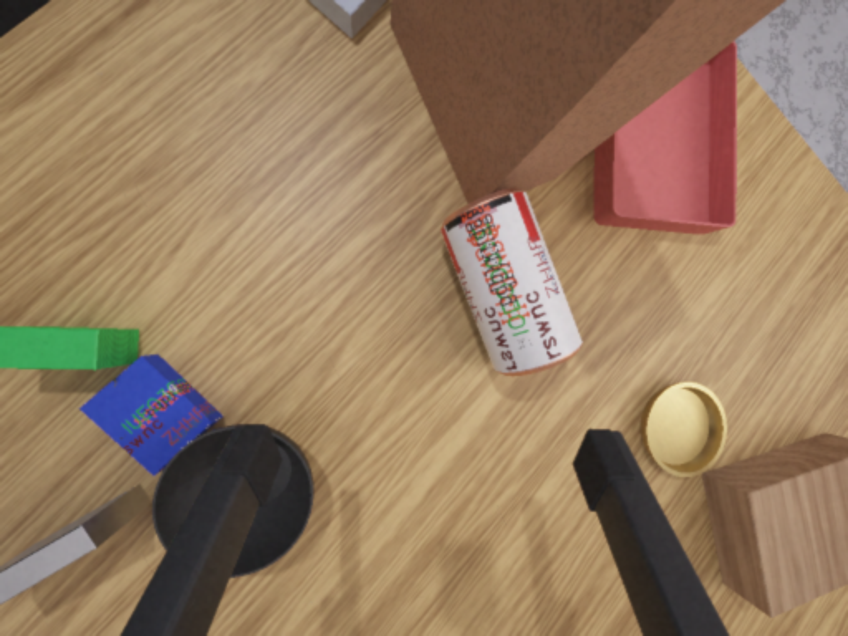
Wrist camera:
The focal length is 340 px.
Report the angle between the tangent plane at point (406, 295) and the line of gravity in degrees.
90 degrees

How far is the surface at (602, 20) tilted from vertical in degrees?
0 degrees

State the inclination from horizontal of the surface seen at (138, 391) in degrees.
0 degrees

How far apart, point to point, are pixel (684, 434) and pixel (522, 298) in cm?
23.1 centimetres

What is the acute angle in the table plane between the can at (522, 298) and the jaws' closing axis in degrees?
68 degrees

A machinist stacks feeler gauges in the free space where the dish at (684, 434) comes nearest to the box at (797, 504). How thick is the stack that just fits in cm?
1.1 centimetres

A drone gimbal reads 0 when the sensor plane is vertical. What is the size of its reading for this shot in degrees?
80 degrees

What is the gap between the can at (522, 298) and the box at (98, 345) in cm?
22.3 centimetres

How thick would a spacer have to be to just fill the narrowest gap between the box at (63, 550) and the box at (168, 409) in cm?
2.1 centimetres

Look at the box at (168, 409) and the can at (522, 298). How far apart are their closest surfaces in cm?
19.5 centimetres

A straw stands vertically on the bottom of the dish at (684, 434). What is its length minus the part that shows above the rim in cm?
1.0 centimetres

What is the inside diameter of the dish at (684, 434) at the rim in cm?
7.6 centimetres

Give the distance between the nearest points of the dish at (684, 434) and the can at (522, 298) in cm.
10.8 centimetres

